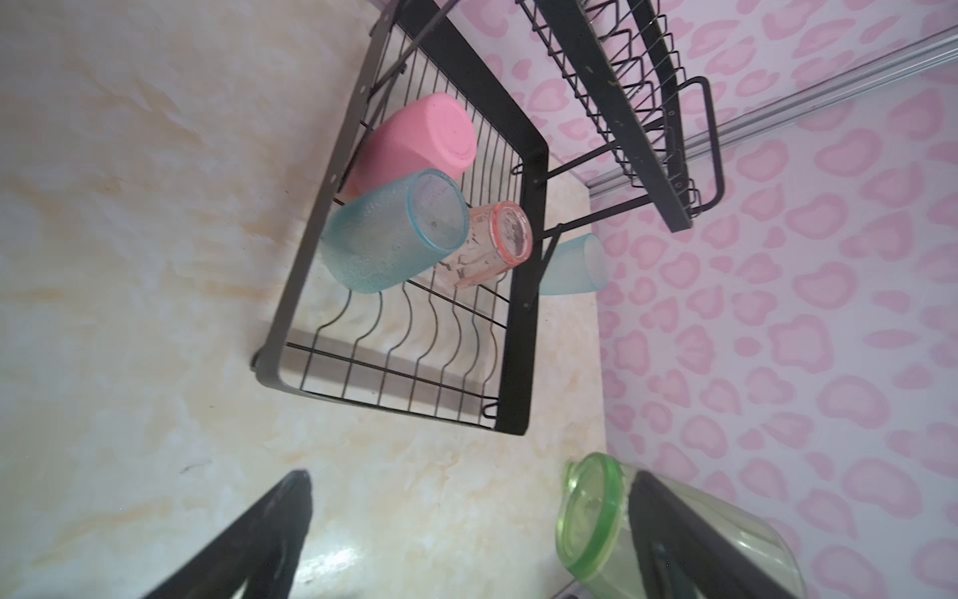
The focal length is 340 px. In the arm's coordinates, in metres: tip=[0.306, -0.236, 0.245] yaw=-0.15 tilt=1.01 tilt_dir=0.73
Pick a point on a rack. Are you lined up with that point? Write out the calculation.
Rack: pixel (523, 321)
Spot straight below the gripper: (238, 429)
Error right in the picture ≈ 0.295 m
Error up in the picture ≈ 0.109 m
Picture right, in the arm's axes = (cos(yaw), sin(yaw)) = (cos(-0.15), sin(-0.15)) = (0.989, -0.149)
Picture up, in the arm's axes = (-sin(yaw), cos(yaw)) = (0.149, 0.989)
Move = error right × picture right + error up × picture up = 0.295 × (0.989, -0.149) + 0.109 × (0.149, 0.989) = (0.308, 0.064) m
Goal = tip + move = (0.306, -0.236) + (0.308, 0.064) = (0.614, -0.172) m
Distance to move = √(0.308² + 0.064²) = 0.315 m
Lined up (within 0.02 m)? 0.315 ≥ 0.02, so no
